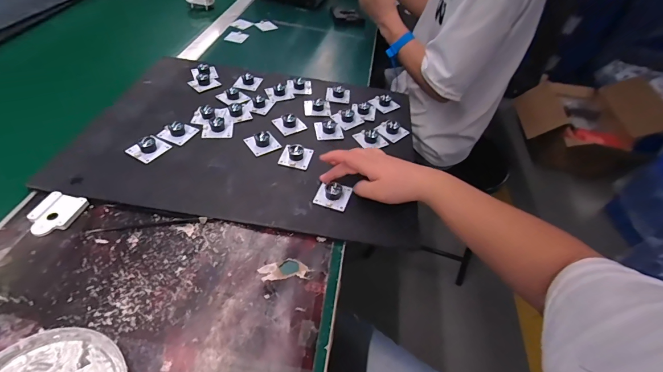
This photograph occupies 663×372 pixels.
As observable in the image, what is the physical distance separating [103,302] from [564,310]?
1.398 feet

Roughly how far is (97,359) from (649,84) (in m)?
2.28

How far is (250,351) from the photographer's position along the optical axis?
0.31 metres

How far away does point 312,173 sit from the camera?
1.541 feet

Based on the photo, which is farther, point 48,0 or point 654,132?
point 654,132

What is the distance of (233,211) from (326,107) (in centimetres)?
26.9

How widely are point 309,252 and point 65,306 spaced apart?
24.4 cm

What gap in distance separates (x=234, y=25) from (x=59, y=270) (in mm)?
662

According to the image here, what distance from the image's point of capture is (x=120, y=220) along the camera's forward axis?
1.288 feet

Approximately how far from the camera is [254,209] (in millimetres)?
413

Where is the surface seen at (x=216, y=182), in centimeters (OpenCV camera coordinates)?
(-15.2, -0.5, 43.7)

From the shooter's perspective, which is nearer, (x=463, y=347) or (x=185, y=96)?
(x=185, y=96)

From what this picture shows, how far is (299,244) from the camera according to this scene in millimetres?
397

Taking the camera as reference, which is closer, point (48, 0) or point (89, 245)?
point (89, 245)

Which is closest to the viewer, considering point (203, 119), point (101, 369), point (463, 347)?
point (101, 369)

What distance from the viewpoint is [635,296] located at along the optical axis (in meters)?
0.24

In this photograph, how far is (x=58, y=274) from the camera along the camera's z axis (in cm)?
34.3

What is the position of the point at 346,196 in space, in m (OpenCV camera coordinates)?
(0.020, 0.014, 0.439)

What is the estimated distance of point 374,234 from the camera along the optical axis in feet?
1.34

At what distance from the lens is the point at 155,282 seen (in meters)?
0.35

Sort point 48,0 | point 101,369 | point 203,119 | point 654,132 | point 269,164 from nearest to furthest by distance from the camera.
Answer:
point 101,369 < point 269,164 < point 203,119 < point 48,0 < point 654,132

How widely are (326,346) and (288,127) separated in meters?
0.33

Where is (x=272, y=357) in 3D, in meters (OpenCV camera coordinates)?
(-0.055, 0.161, 0.311)
